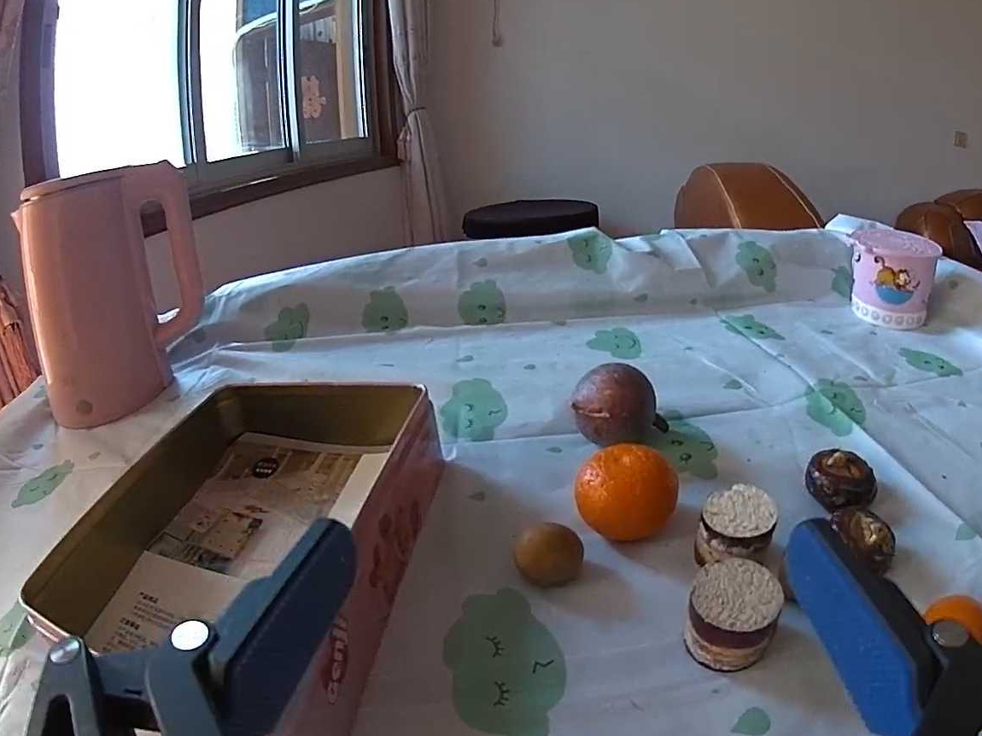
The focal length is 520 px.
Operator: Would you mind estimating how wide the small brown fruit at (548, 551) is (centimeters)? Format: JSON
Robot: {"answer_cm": 2.8}
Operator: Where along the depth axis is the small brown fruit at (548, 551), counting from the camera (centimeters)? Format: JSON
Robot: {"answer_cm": 19.7}
